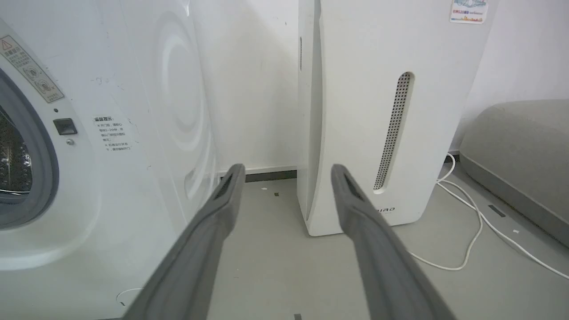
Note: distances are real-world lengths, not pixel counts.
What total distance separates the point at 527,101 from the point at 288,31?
3.162ft

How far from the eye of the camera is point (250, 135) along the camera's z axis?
2.872 feet

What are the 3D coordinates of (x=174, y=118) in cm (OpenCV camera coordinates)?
(-20.8, -7.5, 41.6)

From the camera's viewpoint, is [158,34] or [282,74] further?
[282,74]

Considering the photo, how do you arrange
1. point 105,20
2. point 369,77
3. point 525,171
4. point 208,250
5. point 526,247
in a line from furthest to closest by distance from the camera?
point 525,171 > point 526,247 > point 369,77 > point 105,20 > point 208,250

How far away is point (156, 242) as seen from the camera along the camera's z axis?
372 millimetres

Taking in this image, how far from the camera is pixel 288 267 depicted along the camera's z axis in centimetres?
61.7

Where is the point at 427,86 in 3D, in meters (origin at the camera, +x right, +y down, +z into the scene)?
(0.312, -0.154, 0.466)

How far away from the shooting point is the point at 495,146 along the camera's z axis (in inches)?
30.87

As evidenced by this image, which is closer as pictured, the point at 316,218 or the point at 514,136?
the point at 316,218

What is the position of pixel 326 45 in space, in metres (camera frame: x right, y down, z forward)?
(0.079, -0.209, 0.405)

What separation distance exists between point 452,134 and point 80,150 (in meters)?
0.750

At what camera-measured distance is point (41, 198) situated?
0.322 meters

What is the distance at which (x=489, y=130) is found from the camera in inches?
32.02

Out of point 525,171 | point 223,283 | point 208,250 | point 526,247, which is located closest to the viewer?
point 208,250

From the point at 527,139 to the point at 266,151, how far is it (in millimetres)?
901

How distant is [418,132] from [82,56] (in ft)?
2.024

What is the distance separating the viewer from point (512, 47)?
80.4 cm

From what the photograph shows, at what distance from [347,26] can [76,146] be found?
47.0 centimetres

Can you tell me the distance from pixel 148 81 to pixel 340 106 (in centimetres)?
34.8

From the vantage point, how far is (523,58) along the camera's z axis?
0.828 metres

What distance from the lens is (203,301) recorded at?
0.208 feet

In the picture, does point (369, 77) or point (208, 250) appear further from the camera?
point (369, 77)
